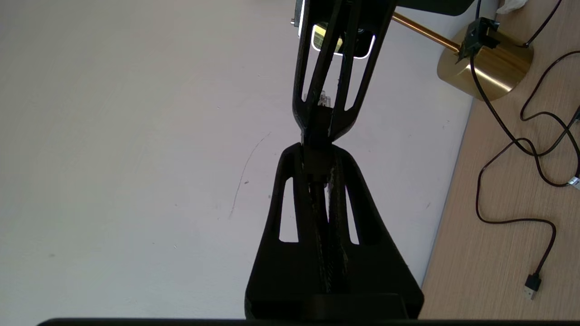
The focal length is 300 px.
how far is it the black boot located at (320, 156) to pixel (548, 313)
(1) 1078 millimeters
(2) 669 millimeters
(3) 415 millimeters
(3) 415 millimeters
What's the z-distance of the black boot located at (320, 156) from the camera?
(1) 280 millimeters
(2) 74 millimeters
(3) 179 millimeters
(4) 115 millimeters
(4) 115 millimeters
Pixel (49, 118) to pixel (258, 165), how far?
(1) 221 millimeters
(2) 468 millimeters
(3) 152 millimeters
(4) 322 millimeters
(4) 322 millimeters
